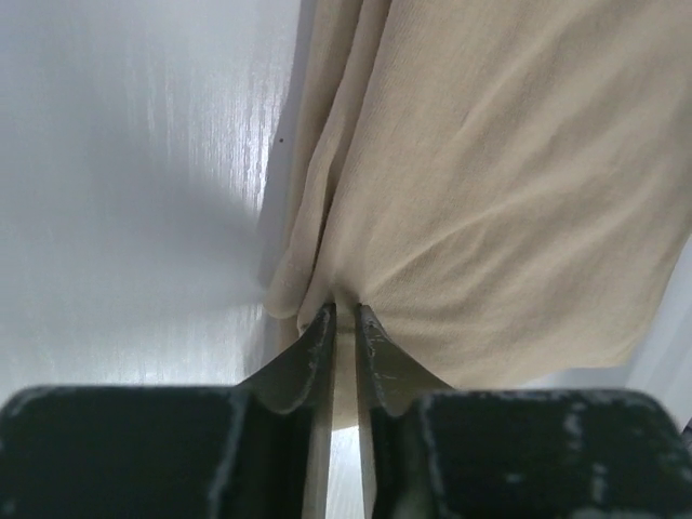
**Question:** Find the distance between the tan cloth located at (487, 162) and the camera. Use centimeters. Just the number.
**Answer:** 15.9

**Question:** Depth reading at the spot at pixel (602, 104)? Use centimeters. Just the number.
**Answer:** 18.0

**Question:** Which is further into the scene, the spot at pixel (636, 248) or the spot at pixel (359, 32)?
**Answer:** spot at pixel (636, 248)

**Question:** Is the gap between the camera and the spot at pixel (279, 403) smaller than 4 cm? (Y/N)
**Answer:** N

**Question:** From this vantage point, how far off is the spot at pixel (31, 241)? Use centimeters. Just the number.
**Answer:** 10.3

